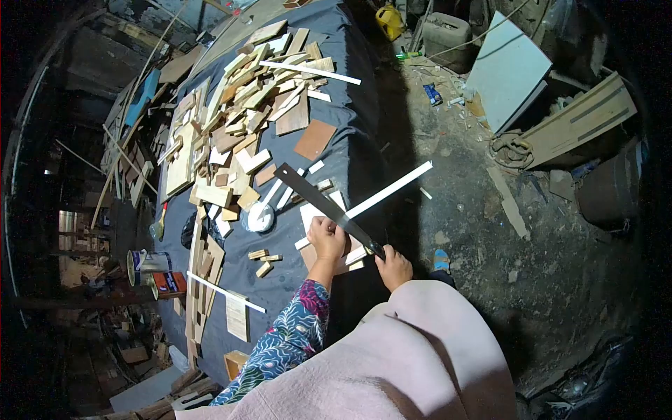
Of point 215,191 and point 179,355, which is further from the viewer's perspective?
point 179,355

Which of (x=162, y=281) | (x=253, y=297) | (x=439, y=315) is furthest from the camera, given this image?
(x=162, y=281)

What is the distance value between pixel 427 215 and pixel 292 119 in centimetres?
89.9

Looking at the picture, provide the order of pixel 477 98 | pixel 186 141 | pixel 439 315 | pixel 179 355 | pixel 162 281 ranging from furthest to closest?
pixel 179 355 → pixel 477 98 → pixel 186 141 → pixel 162 281 → pixel 439 315

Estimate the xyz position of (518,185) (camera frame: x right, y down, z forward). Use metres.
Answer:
(1.126, -0.159, 0.889)

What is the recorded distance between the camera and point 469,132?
1.041m

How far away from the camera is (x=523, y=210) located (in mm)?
874

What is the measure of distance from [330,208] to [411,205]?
0.819m

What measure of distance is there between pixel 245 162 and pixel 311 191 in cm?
33.8

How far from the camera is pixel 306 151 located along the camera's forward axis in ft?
1.884

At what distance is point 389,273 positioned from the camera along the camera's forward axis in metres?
0.456

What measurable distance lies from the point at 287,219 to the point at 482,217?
1057 millimetres

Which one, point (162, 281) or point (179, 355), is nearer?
point (162, 281)

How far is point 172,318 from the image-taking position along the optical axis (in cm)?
89.5

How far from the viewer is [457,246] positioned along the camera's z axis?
1029mm

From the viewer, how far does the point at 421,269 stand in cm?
108.3

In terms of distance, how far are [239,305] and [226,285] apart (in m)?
0.089

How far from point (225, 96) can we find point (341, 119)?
1.825 ft

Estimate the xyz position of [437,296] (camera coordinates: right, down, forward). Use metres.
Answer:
(0.239, 0.183, 0.398)

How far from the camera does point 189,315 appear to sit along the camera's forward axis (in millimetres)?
732

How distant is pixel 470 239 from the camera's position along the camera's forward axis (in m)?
1.006

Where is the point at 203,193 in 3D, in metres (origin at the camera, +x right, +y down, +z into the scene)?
(-0.463, -0.067, 0.700)

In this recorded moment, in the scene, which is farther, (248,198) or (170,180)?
(170,180)
